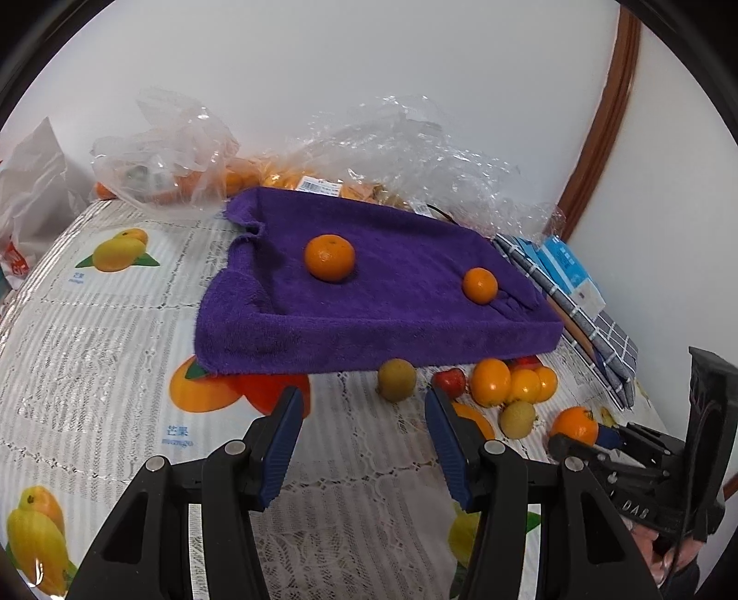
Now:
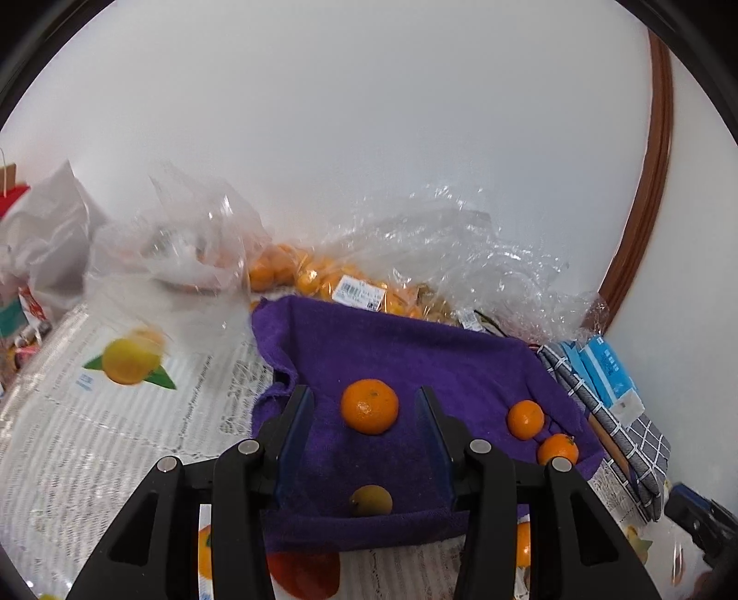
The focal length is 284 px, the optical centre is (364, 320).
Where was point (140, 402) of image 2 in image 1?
[128, 280]
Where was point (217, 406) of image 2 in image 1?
[197, 270]
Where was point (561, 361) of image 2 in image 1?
[513, 247]
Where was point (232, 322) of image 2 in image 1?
[207, 216]
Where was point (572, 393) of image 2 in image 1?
[528, 276]
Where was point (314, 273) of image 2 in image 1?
[277, 177]
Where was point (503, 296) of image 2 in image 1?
[456, 196]
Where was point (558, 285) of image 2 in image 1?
[513, 192]
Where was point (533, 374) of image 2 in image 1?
[487, 256]
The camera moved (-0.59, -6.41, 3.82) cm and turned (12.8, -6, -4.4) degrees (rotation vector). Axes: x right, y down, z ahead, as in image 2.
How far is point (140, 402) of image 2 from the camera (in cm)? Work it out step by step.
Same point in image 1: (128, 280)
Lens distortion: too large to triangulate
Depth by eye ≈ 14.9 cm
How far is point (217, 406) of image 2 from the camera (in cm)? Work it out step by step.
Same point in image 1: (197, 270)
Lens distortion: too large to triangulate
Depth by eye ≈ 17.7 cm
